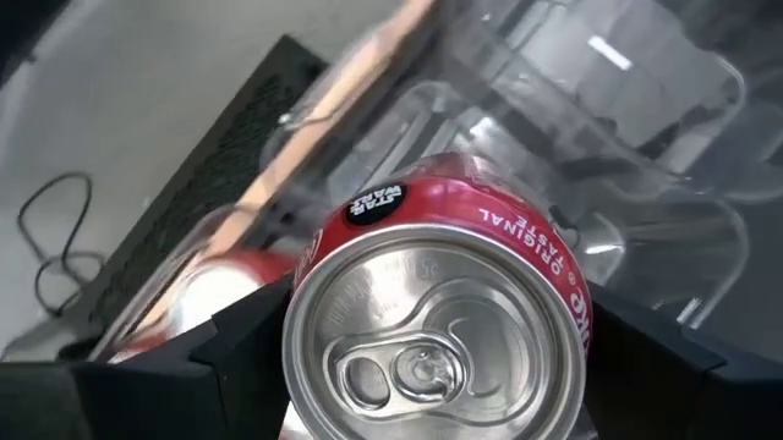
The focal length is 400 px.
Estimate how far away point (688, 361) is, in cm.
6.1
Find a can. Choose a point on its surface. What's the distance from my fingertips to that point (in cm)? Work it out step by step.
Where the fingertips would meet: pixel (431, 293), depth ~ 11.0 cm
Can: pixel (436, 329), depth ~ 7.9 cm
Ahead = object depth - fingertip depth = 7.9 - 11.0 = -3.1 cm
Right of the fingertips ~ -0.2 cm
Down from the fingertips ~ 0.2 cm
Distance = sqrt(ahead**2 + right**2 + down**2) = sqrt((-3.1)**2 + (-0.2)**2 + 0.2**2) = 3.1 cm
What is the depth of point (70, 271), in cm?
123.7
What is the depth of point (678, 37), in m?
0.339
